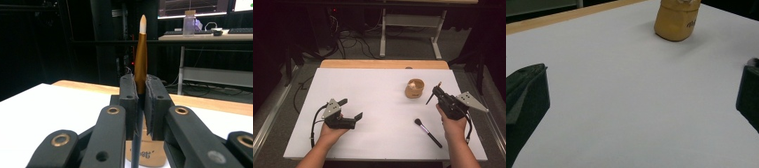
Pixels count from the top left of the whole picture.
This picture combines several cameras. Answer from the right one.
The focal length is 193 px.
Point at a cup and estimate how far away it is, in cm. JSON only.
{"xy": [676, 18], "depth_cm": 34.4}
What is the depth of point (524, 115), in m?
0.07
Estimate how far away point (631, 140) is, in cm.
19.2
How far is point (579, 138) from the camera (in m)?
0.19
